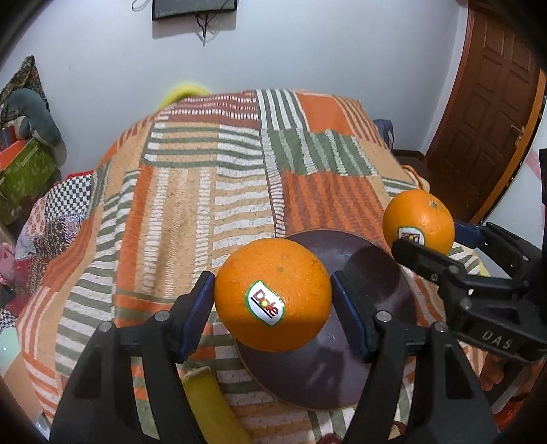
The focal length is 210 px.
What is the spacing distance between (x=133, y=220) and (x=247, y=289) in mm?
193

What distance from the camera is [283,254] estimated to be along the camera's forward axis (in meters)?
0.10

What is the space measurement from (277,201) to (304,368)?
20.5cm

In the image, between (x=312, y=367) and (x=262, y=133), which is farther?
(x=262, y=133)

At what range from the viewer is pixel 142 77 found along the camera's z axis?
0.73 metres

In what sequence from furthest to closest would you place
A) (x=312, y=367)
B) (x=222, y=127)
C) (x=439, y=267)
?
1. (x=222, y=127)
2. (x=312, y=367)
3. (x=439, y=267)

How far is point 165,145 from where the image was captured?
0.954 ft

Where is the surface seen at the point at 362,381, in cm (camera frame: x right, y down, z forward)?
(8.3, 15.1, 14.1)

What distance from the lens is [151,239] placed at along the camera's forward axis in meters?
0.21

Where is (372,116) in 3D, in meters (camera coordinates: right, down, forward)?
(0.750, -0.794, 1.328)

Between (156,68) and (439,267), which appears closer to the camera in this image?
(439,267)

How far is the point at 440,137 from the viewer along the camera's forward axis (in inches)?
56.15

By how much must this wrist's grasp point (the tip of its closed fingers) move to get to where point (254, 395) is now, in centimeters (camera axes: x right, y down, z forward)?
(-1.7, 12.0, 0.7)

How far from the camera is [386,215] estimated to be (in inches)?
5.31

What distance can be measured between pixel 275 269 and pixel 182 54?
1.15 m

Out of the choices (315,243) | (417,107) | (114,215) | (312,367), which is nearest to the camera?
(312,367)

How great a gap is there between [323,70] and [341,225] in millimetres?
1171

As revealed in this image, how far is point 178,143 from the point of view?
29.9 cm

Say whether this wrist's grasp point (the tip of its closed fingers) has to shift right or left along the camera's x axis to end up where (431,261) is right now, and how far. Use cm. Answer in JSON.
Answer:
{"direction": "right", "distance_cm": 9.2}

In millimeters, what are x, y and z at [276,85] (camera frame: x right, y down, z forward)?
(13, -767, 1015)

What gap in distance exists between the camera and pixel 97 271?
7.79 inches

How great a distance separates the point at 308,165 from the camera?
1.093 feet

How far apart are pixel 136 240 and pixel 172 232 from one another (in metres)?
0.05

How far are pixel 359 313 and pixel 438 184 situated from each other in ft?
7.12

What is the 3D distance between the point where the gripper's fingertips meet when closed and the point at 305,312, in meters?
0.05

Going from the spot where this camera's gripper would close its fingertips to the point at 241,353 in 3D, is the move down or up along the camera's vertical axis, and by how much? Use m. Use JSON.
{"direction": "down", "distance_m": 0.079}

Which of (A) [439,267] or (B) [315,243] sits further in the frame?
(B) [315,243]
